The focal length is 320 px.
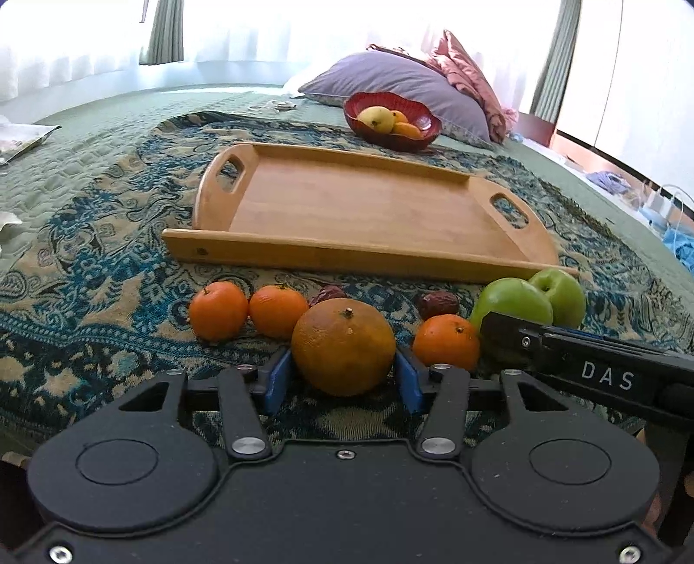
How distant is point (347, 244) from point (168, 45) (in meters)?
1.731

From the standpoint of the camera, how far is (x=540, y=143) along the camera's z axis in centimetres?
164.0

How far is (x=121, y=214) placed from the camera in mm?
266

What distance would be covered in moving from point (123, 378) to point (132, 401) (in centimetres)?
9.0

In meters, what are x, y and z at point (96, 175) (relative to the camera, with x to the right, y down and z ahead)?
(-0.352, -0.137, 0.341)

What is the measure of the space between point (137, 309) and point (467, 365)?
202 millimetres

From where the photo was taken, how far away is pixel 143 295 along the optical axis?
0.600ft

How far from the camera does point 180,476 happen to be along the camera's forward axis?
0.150ft

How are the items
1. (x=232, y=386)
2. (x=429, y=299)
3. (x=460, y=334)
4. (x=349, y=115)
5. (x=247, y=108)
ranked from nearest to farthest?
(x=232, y=386), (x=460, y=334), (x=429, y=299), (x=349, y=115), (x=247, y=108)

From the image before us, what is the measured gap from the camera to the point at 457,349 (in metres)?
0.166

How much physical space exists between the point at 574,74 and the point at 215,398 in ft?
6.751

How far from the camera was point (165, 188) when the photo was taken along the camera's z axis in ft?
1.021

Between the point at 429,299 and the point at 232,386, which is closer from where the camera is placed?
the point at 232,386

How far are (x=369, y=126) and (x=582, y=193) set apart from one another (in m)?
0.665

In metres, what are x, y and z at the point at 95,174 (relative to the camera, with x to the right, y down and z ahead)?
(-0.355, -0.140, 0.343)

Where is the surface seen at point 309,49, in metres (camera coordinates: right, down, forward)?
(-0.189, -1.167, 1.395)

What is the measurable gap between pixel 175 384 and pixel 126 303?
12.7cm

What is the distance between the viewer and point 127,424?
57 mm

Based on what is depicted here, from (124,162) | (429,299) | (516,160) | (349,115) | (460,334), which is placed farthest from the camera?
(516,160)

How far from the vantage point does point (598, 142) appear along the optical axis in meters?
1.096

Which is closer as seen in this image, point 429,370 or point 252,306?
point 429,370

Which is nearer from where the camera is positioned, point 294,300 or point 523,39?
point 294,300

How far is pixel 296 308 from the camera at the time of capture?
0.578 feet
